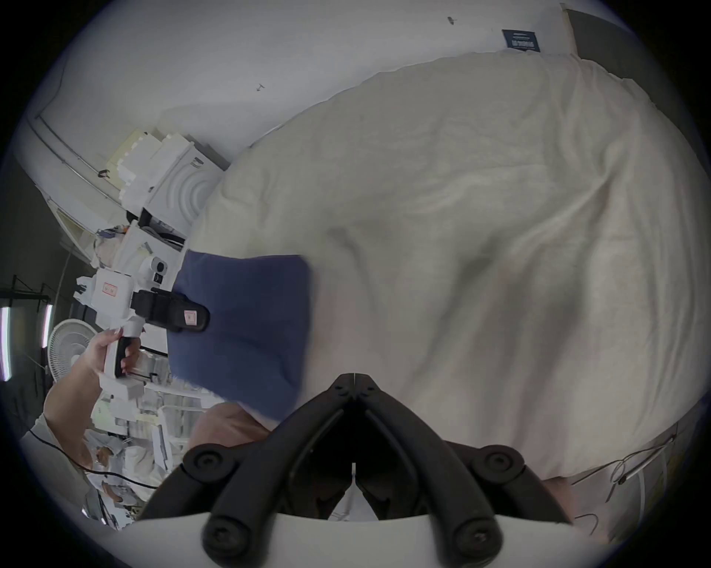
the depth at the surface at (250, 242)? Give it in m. 0.378 m
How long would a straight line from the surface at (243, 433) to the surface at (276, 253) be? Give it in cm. 29.0 cm
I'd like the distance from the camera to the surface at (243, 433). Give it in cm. 23.8 cm
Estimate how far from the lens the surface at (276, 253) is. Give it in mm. 314 mm
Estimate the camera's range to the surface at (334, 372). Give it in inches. 7.6 in
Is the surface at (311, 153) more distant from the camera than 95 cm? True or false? false
